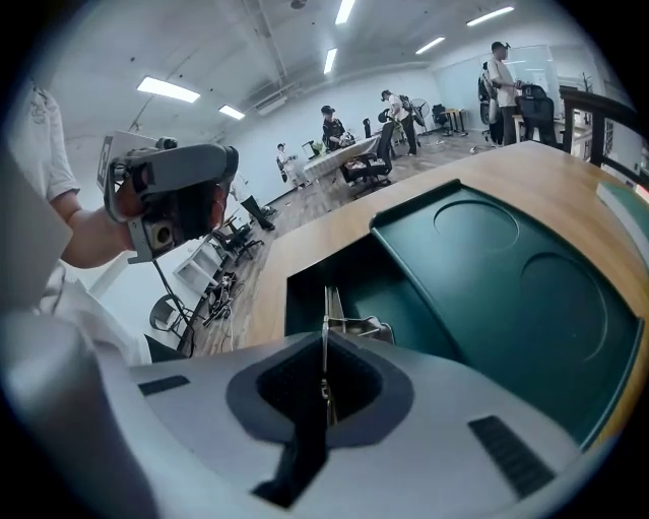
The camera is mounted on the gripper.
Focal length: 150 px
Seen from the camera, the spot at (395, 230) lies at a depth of 153 millimeters.
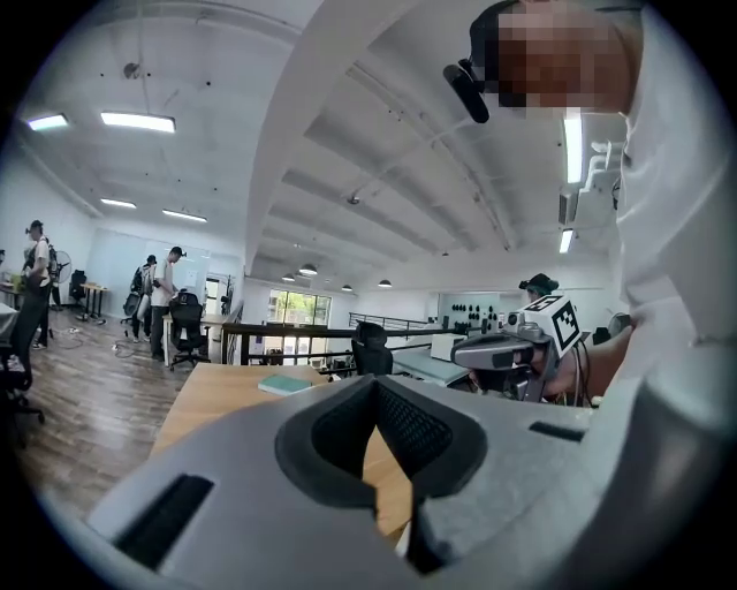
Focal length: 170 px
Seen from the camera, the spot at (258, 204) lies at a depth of 1508 millimeters.
